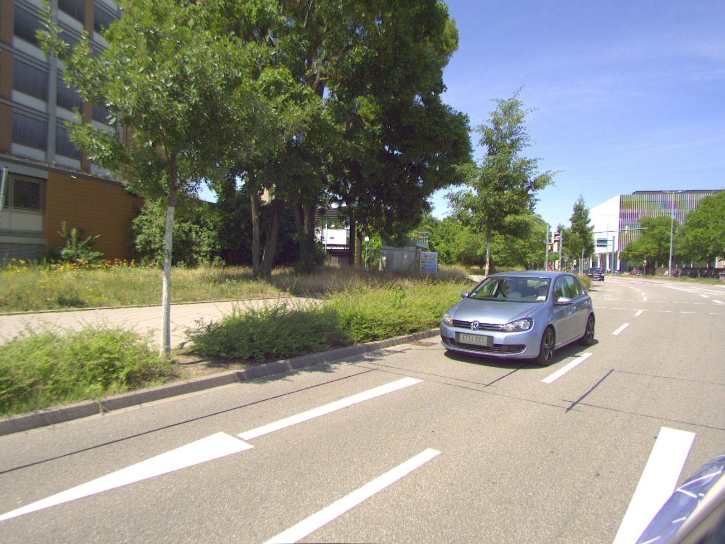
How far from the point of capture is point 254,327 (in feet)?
22.4

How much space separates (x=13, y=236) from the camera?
59.9 ft

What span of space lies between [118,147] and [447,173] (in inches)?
582

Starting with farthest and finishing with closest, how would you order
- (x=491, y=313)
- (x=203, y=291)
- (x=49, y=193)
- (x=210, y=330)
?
1. (x=49, y=193)
2. (x=203, y=291)
3. (x=491, y=313)
4. (x=210, y=330)

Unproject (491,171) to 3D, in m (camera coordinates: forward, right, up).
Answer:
(14.82, 4.13, 3.11)

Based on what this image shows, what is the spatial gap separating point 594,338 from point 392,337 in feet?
14.8

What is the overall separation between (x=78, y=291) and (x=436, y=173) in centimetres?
1535

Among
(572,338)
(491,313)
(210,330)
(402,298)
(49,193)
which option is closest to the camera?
(210,330)

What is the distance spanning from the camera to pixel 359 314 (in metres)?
8.67

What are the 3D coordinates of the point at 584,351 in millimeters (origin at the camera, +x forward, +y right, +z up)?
(8560, 4031, -1387)

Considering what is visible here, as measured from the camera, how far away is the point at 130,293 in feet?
39.4

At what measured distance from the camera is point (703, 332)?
450 inches

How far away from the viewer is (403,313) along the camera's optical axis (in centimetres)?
943

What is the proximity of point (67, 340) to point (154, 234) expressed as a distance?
66.8ft

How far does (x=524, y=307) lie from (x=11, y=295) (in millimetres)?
11168

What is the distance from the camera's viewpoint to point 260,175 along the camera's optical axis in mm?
14969

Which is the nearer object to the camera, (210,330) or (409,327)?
(210,330)

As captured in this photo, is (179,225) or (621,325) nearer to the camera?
(621,325)

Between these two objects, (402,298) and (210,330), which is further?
(402,298)

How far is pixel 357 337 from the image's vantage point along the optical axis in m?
8.48

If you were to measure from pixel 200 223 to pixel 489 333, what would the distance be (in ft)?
80.8

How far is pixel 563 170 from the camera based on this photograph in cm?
1488

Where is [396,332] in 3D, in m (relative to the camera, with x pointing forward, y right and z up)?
(9.14, 0.67, -1.16)
